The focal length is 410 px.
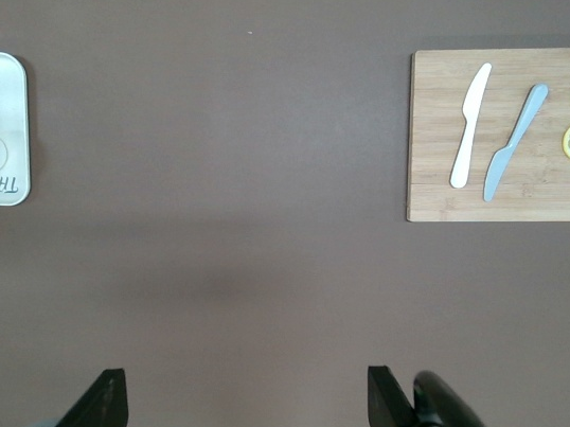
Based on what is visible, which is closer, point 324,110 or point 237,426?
point 324,110

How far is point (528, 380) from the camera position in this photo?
641mm

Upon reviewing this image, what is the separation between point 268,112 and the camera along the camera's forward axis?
1.956ft

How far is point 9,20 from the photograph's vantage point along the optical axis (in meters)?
0.580

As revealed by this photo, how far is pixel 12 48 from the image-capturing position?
1.915 ft

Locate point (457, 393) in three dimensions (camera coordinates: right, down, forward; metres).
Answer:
(0.272, 0.285, 0.643)

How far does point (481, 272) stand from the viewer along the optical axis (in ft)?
2.041

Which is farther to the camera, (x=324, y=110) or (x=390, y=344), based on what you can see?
(x=390, y=344)

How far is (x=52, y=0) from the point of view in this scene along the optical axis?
57.7 cm

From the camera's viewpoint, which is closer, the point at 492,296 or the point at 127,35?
the point at 127,35

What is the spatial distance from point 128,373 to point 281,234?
1.090 ft

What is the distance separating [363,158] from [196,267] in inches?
11.76

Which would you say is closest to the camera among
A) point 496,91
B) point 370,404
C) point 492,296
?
point 370,404

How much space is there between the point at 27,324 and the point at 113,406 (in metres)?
0.618

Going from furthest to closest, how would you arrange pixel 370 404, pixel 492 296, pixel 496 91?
pixel 492 296 → pixel 496 91 → pixel 370 404

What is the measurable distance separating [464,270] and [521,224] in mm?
107

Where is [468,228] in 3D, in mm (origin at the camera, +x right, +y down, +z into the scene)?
(273, 22, 614)

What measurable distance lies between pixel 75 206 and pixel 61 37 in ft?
0.799

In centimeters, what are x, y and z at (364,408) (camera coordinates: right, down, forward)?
(12.8, 31.2, 64.7)

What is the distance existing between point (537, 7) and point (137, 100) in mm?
578

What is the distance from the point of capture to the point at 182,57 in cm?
58.7

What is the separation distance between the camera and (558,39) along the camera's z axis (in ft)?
1.919

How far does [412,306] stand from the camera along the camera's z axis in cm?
62.8
